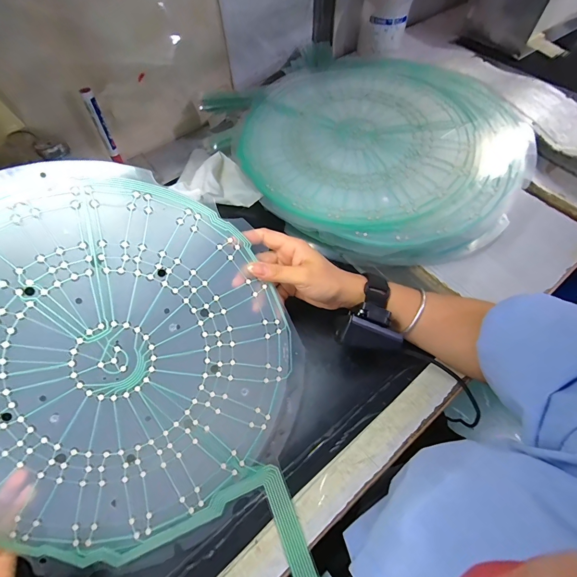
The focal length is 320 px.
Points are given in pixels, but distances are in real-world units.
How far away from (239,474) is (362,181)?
1.280 ft

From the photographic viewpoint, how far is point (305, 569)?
0.294m

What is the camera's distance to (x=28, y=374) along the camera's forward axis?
0.285 metres

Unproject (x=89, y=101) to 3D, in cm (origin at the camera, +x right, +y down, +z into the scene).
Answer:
(-27.7, -26.0, 44.1)

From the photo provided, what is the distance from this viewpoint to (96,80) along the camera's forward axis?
0.485m

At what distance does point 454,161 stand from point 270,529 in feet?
1.668

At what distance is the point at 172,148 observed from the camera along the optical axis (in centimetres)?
60.9

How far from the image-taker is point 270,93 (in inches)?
21.48

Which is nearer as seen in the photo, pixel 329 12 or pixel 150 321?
pixel 150 321

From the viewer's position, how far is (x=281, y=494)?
1.054 ft

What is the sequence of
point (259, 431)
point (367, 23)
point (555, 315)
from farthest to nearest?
point (367, 23)
point (259, 431)
point (555, 315)

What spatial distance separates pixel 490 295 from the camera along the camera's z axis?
1.478 ft

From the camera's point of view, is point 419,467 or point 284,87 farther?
point 284,87

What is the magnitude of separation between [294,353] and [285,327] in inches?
1.25

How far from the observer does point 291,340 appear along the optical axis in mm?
350

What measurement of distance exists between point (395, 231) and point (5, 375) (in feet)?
1.419

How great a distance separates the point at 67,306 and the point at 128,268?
0.205ft

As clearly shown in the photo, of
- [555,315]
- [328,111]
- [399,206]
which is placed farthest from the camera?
[328,111]

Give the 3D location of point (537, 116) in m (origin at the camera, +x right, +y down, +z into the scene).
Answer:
(0.433, -0.299, 0.551)

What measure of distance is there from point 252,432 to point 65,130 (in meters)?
0.520

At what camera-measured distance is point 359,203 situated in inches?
16.78

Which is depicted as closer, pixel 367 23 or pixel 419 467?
pixel 419 467

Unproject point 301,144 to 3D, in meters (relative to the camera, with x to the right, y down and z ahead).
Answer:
(0.020, -0.221, 0.486)
